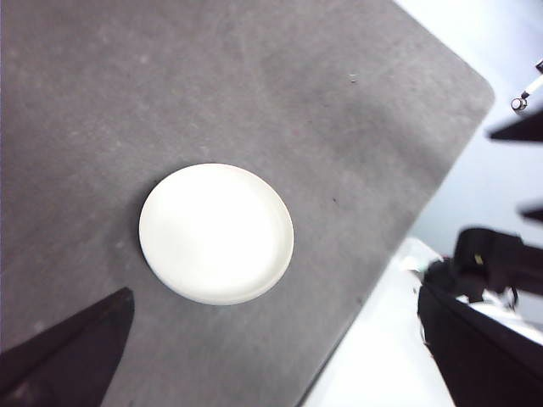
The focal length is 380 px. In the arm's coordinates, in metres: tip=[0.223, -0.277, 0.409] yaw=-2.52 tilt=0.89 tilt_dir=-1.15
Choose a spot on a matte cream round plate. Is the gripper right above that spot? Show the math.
Matte cream round plate: at (217, 233)
Spot straight below the gripper: (199, 384)
Gap right in the picture ≈ 0.006 m
Gap up in the picture ≈ 0.187 m
Picture right, in the arm's axes = (cos(yaw), sin(yaw)) = (cos(-2.52), sin(-2.52)) = (-0.813, -0.582)
Picture up, in the arm's axes = (-sin(yaw), cos(yaw)) = (0.582, -0.813)
Move = gap right × picture right + gap up × picture up = 0.006 × (-0.813, -0.582) + 0.187 × (0.582, -0.813) = (0.104, -0.156) m
Goal = tip + move = (0.223, -0.277) + (0.104, -0.156) = (0.327, -0.433) m
Distance to move = √(0.104² + (-0.156)²) = 0.187 m
Lined up (within 0.02 m)? 0.187 ≥ 0.02, so no
